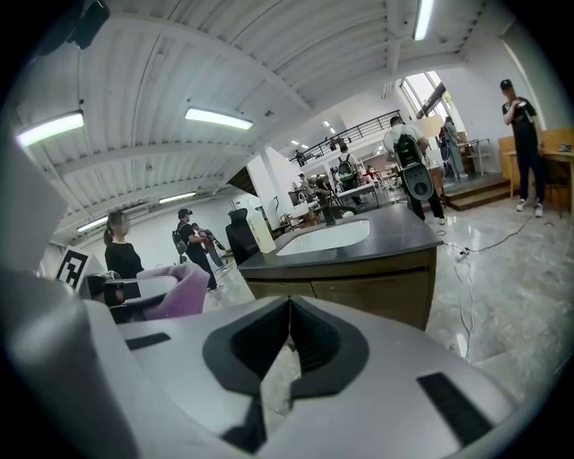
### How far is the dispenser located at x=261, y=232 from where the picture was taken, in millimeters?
About 697 millimeters.

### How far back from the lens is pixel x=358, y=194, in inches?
The depth is 98 inches.

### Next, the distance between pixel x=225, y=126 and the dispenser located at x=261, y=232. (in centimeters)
Estimated: 286 centimeters.

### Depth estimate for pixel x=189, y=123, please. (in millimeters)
Somewhere near 1626 millimeters.

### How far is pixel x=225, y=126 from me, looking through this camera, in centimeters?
About 221 centimeters from the camera.

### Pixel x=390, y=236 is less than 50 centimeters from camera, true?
yep

